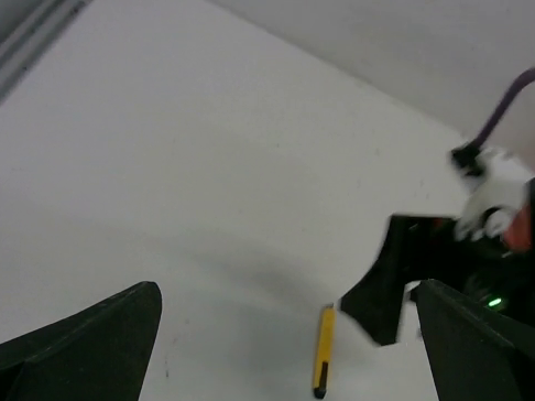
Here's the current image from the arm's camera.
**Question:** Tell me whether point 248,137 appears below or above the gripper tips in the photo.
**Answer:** above

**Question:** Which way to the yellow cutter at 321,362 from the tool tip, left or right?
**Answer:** right

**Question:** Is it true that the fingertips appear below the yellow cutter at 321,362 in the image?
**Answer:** no

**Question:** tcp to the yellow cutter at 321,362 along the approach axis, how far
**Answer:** 110 mm

